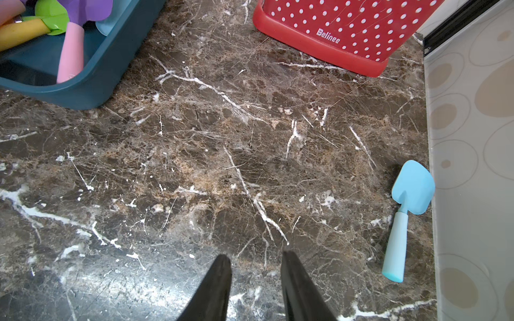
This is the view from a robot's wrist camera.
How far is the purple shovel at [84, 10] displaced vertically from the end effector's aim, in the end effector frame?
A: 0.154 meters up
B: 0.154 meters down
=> A: 0.154 meters up
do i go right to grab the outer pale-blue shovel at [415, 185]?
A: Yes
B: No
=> A: Yes
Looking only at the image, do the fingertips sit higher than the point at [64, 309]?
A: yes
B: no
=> A: yes
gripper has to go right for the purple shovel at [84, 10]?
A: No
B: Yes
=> A: No
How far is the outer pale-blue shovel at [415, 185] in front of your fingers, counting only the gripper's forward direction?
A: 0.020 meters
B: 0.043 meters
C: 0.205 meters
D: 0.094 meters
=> C: 0.205 meters
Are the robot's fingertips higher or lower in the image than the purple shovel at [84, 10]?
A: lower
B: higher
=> A: lower
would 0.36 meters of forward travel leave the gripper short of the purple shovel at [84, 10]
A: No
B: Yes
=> A: No
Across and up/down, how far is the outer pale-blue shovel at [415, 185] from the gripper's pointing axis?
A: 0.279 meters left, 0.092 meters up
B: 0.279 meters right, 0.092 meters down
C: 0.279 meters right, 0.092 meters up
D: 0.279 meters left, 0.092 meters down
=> B: 0.279 meters right, 0.092 meters down
